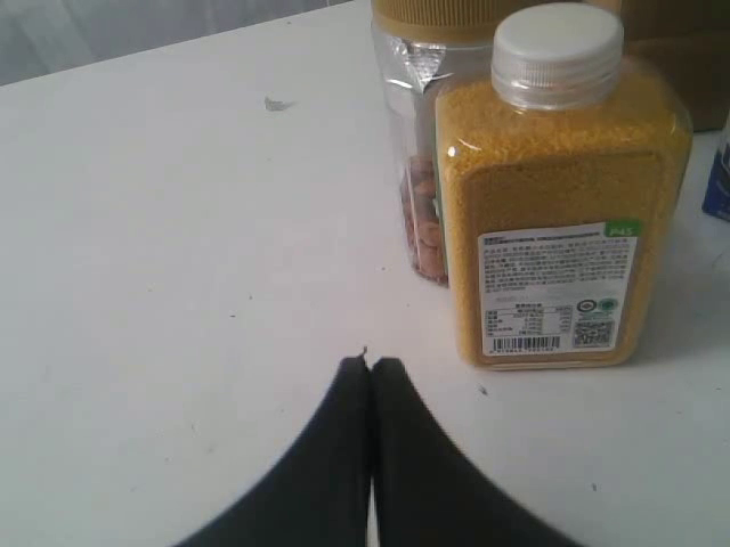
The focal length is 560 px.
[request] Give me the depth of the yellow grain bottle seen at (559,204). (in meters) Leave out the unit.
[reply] 0.196
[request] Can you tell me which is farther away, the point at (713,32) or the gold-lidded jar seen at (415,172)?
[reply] point at (713,32)
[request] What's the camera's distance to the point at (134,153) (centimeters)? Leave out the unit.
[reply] 48.7
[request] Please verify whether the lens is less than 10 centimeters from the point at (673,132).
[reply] no
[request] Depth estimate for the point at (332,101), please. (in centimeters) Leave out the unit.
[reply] 50.0
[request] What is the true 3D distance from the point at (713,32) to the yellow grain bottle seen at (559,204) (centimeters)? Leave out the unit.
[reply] 19.9
